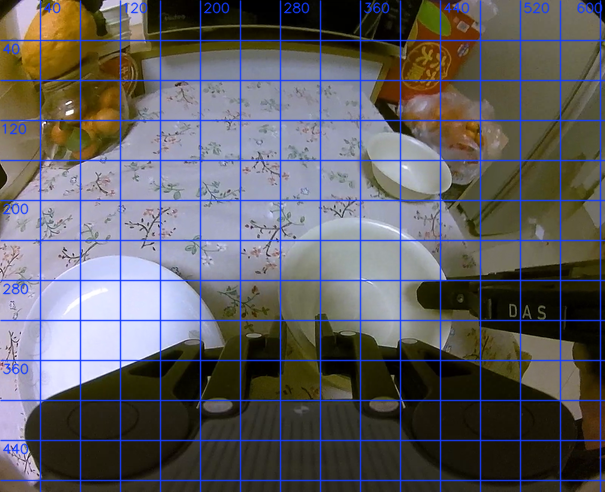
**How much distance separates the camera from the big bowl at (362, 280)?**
20.5 cm.

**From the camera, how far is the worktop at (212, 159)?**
31.1 cm.

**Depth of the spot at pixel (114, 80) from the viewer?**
25.9 cm.

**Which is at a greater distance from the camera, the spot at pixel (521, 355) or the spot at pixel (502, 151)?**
The spot at pixel (502, 151).

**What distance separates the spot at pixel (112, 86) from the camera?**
26.1 cm.

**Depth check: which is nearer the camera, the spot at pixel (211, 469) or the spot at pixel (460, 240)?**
The spot at pixel (211, 469).

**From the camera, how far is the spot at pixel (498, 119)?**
57.5 cm.

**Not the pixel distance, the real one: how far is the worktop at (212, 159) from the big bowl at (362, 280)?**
22.8 cm.

